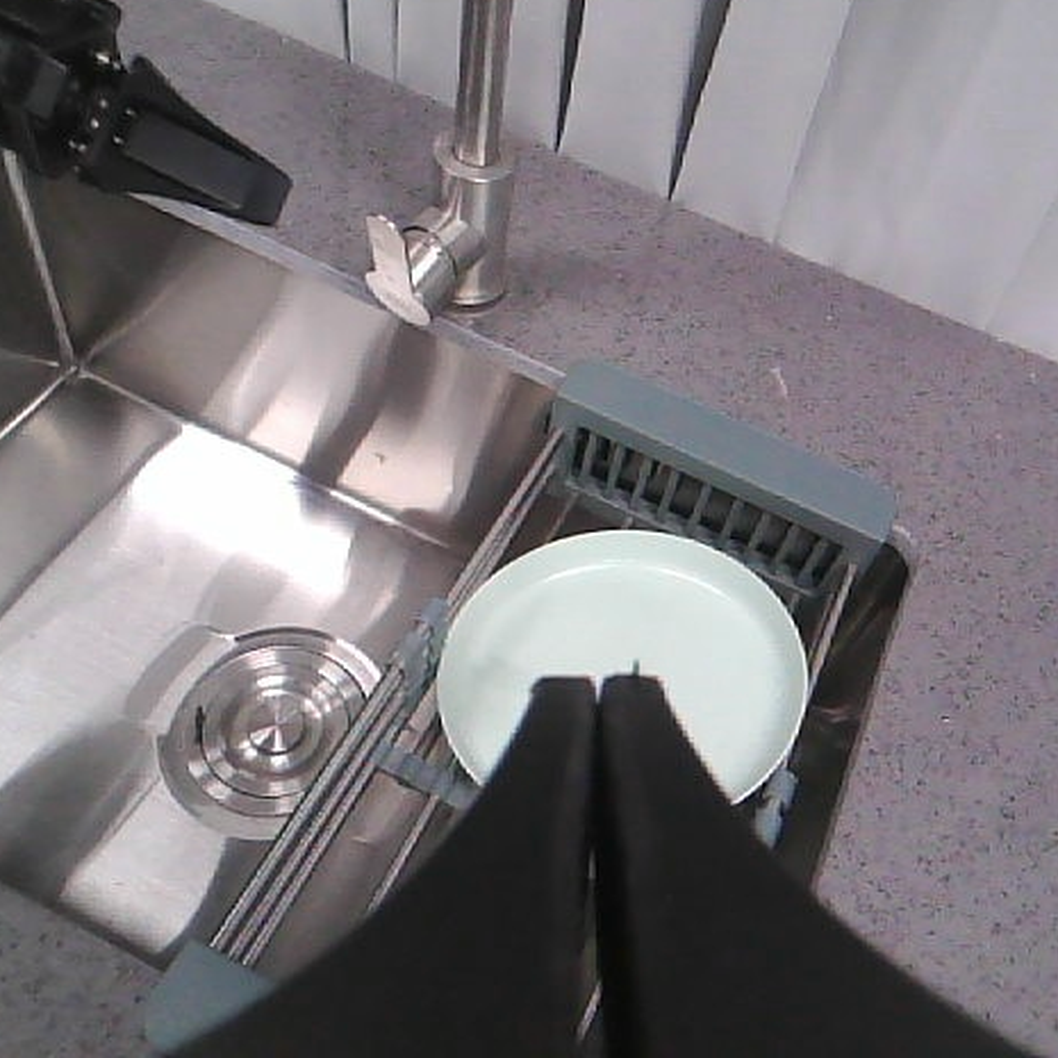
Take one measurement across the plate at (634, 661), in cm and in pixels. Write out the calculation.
Actual size ~ 18.0 cm
Opposite edges: (444, 648), (807, 674)
Size in the image = sqrt((807 - 444)**2 + (674 - 648)**2) = 364 px
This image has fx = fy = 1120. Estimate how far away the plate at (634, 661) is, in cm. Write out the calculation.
Depth = focal length * actual size / size in the image = 1120 * 18.0 / 364 = 55.4 cm
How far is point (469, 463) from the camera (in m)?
0.702
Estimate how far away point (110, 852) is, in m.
0.635
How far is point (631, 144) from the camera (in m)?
0.704
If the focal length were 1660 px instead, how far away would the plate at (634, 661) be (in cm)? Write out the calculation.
Depth = focal length * actual size / size in the image = 1660 * 18.0 / 364 = 82.1 cm
